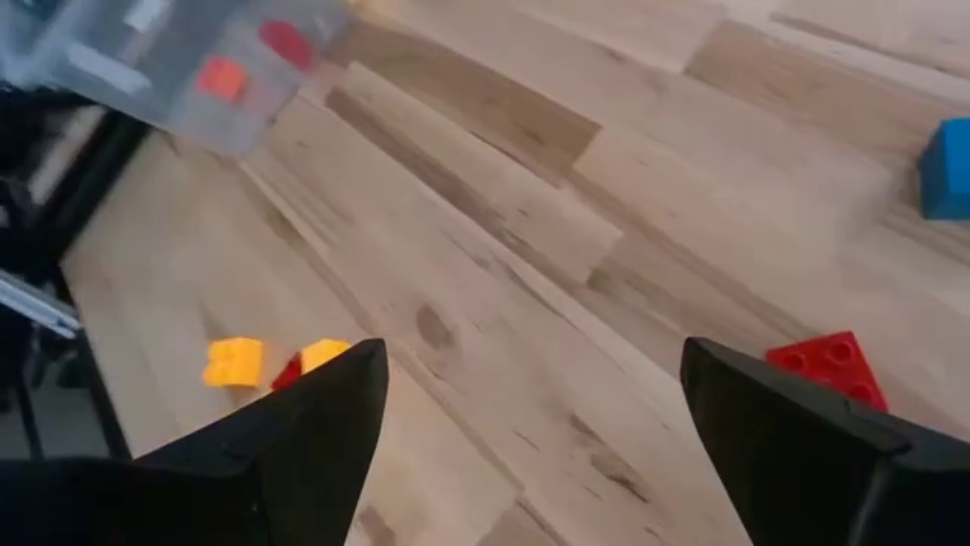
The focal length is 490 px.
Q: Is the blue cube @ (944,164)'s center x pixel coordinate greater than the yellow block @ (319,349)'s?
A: yes
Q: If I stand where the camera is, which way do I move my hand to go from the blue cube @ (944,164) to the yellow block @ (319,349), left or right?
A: left
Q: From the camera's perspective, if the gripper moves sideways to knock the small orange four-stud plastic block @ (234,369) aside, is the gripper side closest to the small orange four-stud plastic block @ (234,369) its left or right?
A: left
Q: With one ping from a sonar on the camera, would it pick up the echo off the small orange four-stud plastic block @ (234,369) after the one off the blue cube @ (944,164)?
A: yes
